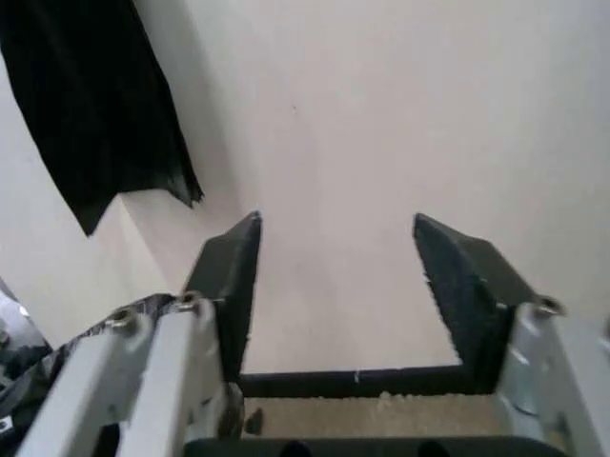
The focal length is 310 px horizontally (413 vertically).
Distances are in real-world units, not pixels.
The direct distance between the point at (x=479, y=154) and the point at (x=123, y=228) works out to 57.9 cm.
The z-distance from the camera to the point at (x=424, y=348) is 51.5 cm.
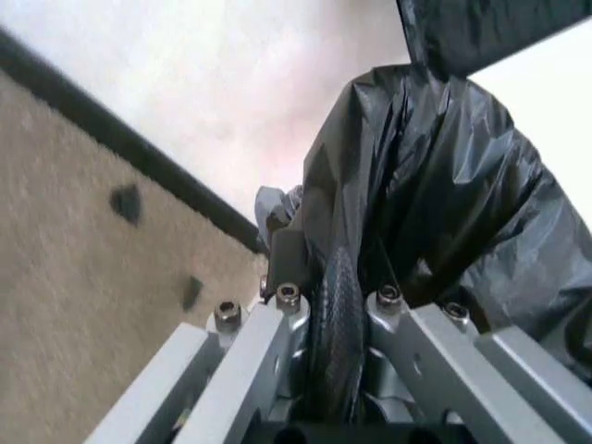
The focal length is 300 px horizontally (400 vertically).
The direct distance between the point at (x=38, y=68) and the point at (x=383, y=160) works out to 39.6 cm.
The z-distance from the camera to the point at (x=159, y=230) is 45.7 cm.
